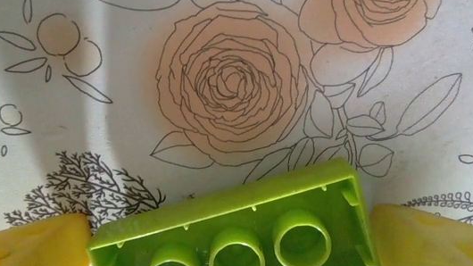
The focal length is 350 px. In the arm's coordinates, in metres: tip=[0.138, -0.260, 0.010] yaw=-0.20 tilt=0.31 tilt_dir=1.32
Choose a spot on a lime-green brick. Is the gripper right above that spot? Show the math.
Lime-green brick: at (242, 253)
Where the gripper would land: (229, 225)
Error right in the image ≈ 0.003 m
Error up in the image ≈ -0.003 m
Image right, in the arm's axes = (cos(yaw), sin(yaw)) = (cos(-0.20), sin(-0.20)) = (0.980, -0.199)
Image up, in the arm's axes = (-sin(yaw), cos(yaw)) = (0.199, 0.980)
Move = error right × image right + error up × image up = 0.003 × (0.980, -0.199) + (-0.003) × (0.199, 0.980) = (0.002, -0.004) m
Target = tip + move = (0.138, -0.260) + (0.002, -0.004) = (0.140, -0.264) m
Distance to move = √(0.002² + (-0.004)²) = 0.004 m
Lined up (within 0.02 m)? 0.004 < 0.02, so yes
